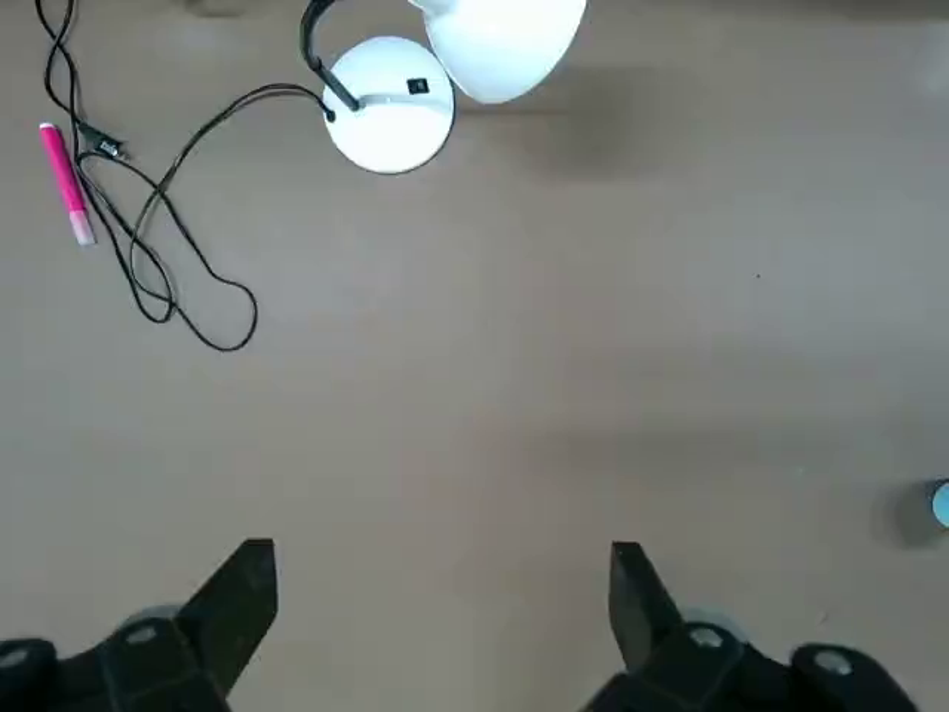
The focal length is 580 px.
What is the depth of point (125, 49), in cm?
61.2
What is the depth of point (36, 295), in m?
0.639
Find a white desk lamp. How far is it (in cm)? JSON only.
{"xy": [387, 95], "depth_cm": 59.4}
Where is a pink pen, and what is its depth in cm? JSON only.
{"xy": [51, 137], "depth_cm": 60.8}
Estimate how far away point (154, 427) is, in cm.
65.1
